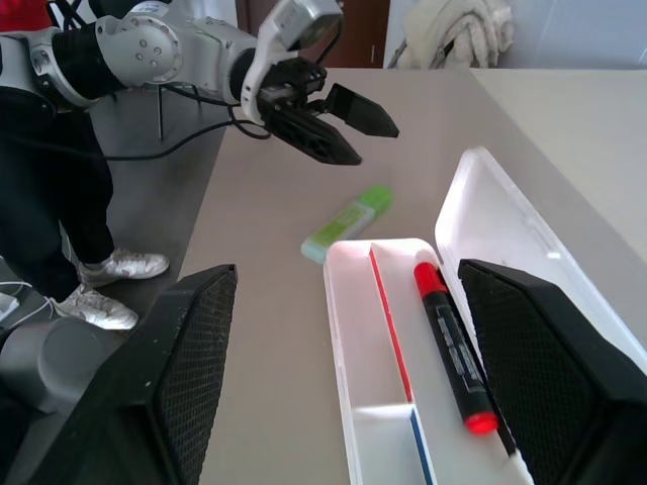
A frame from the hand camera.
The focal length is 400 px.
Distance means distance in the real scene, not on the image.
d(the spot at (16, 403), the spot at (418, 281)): 38.0 centimetres
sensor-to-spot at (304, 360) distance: 26.3 centimetres
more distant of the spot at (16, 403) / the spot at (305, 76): the spot at (16, 403)
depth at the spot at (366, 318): 28.6 centimetres
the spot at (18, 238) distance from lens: 90.6 centimetres
